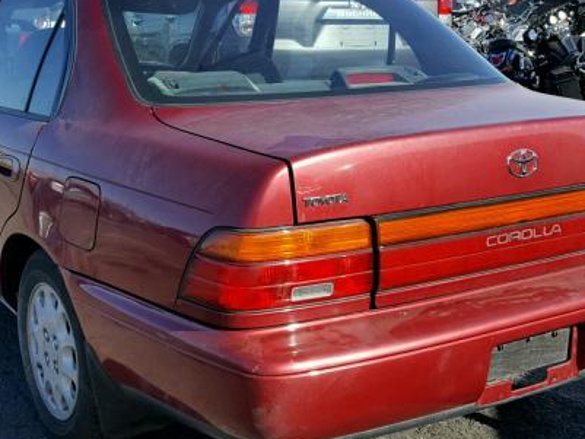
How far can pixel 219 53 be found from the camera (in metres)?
3.28

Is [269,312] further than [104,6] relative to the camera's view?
No

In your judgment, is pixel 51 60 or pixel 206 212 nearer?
pixel 206 212

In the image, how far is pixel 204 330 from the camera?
7.97 ft

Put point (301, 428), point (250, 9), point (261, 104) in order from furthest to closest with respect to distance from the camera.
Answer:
point (250, 9) > point (261, 104) > point (301, 428)

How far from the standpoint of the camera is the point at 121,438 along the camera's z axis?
311cm

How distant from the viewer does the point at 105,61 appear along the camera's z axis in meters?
3.00

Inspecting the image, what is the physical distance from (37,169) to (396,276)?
1320 mm

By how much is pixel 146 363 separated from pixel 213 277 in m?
0.39

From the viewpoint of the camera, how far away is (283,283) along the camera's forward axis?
7.85 feet

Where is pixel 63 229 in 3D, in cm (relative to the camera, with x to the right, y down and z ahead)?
(-73, 3, 296)

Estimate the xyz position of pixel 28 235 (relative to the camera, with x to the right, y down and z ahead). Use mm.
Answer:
(-911, 55, 3206)

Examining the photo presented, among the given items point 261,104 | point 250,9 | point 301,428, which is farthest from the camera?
point 250,9

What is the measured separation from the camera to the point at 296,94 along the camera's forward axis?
309 cm

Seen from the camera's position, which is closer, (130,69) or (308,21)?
(130,69)

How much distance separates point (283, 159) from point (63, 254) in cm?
97

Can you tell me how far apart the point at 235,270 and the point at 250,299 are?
0.28 ft

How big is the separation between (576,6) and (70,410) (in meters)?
9.18

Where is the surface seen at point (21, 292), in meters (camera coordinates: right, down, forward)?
(-1.00, 0.27, 3.41)

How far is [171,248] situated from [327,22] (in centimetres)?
150

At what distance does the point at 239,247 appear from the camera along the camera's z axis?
2.35 m

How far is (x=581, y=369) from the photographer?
2880 mm

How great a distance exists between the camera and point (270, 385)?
231 centimetres
